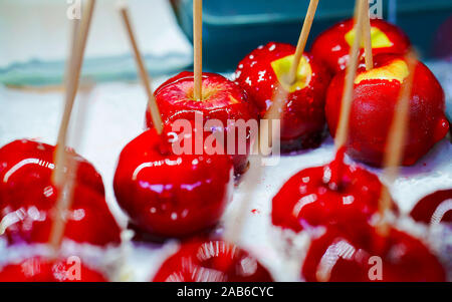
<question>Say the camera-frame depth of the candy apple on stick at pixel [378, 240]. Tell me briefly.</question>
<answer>Its depth is about 42.7 centimeters.</answer>
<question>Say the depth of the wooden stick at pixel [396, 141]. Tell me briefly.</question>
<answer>Its depth is about 42.7 centimeters.</answer>
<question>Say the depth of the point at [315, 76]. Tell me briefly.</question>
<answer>Its depth is about 62.6 centimeters.</answer>
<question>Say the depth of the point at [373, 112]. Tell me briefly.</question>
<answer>Its depth is about 57.4 centimeters.</answer>
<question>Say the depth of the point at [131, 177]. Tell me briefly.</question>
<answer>Its depth is about 48.7 centimeters.</answer>
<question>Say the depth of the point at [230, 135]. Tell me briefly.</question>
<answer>Its depth is about 56.8 centimeters.</answer>
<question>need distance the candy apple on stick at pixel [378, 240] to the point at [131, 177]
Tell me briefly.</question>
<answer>Estimated: 15.2 centimeters.</answer>
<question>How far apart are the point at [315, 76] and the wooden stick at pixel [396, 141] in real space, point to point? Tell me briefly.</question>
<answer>About 20.6 centimeters apart.</answer>
